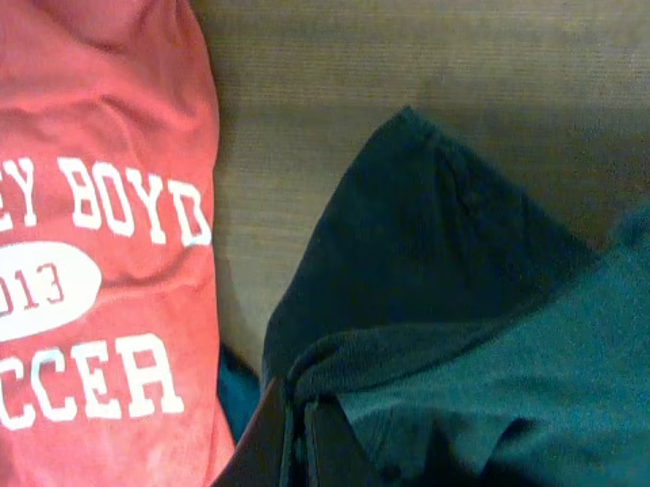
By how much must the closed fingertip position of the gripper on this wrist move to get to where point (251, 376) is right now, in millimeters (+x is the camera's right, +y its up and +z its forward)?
(-42, -52, 185)

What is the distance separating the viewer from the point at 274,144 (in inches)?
10.70

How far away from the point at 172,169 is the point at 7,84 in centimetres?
11.0

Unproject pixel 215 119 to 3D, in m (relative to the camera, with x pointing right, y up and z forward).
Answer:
(-0.066, 0.074, 0.261)

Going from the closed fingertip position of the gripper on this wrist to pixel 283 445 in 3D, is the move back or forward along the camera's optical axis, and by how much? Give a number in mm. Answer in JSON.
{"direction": "back", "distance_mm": 30}

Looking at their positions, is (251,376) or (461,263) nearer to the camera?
(461,263)

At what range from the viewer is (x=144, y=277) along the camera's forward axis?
25.8 centimetres

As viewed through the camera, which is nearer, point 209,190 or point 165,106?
point 165,106

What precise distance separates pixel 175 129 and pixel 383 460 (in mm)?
238

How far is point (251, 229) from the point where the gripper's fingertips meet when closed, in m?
0.193

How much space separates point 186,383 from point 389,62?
22.8cm

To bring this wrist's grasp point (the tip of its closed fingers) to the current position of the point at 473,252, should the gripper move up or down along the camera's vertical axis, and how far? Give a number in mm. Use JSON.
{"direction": "up", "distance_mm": 29}

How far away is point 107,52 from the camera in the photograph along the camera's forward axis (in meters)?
0.234

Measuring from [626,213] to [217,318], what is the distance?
0.822 feet

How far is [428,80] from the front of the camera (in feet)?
0.847

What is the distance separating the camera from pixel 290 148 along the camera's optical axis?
0.271 m

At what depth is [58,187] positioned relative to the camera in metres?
0.260

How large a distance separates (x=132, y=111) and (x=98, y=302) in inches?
4.64

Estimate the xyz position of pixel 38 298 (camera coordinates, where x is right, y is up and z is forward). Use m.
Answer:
(-0.190, -0.036, 0.281)

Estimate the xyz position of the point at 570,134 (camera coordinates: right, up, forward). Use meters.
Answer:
(0.138, 0.061, 0.253)

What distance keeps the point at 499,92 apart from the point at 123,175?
0.221m

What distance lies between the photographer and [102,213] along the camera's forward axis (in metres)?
0.256

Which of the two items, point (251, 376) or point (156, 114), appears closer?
point (156, 114)

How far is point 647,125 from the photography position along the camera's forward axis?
24.8 centimetres

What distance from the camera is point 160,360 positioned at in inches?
10.39
